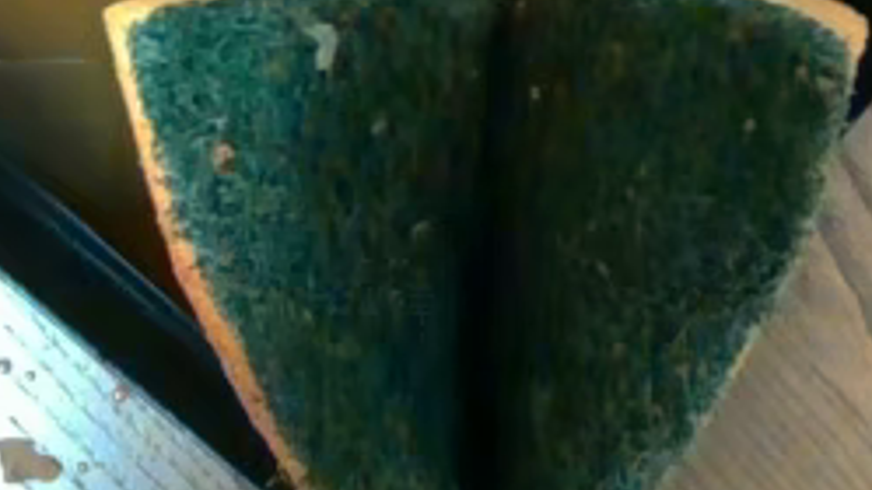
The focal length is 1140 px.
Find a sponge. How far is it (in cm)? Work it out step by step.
Location: (485, 120)
Endpoints: (226, 358), (818, 186)
Apparent span = √((818 - 226)² + (358 - 186)²) = 616 px
True span ≈ 4.0 cm
Depth = focal length × true span / apparent span = 1140 × 4.0 / 616 = 7.4 cm
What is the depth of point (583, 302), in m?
0.075
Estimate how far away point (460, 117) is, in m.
0.078
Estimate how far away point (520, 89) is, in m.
0.079
